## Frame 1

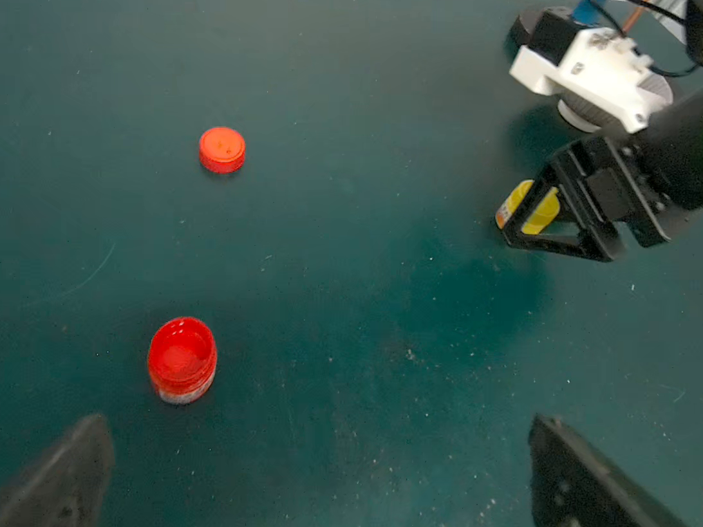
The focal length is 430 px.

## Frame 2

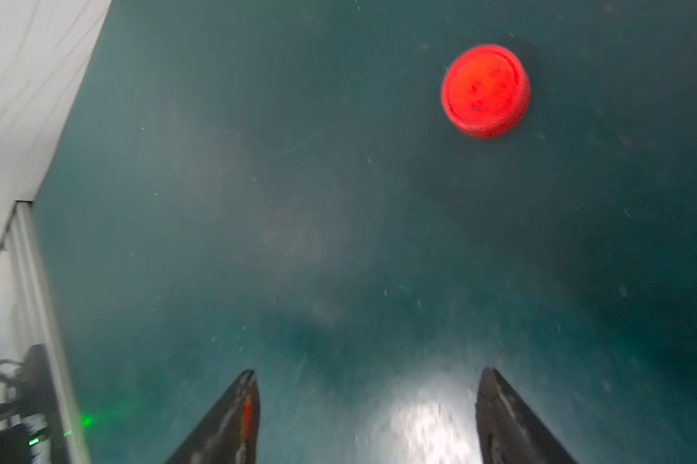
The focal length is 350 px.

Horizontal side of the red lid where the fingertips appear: left
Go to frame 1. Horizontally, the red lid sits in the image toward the left.
